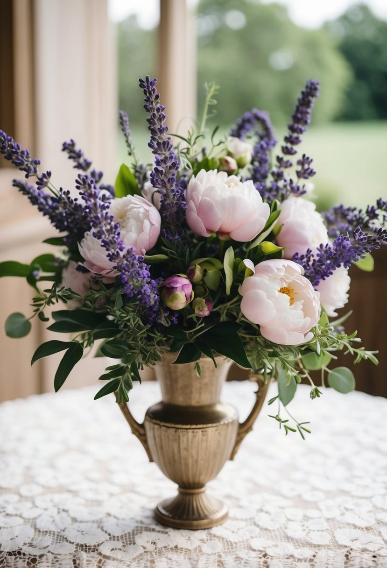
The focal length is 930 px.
Q: Figure out the depth difference between the surface at (371, 442) and the closer pink peony at (280, 302)
A: 0.47 metres.
Q: What's the camera's distance to the brass vase at (193, 436)?
A: 1.17 metres.
Q: Compared with the surface at (382, 427), is the vase pedestal foot at (191, 510) farther from the camera?
A: No.
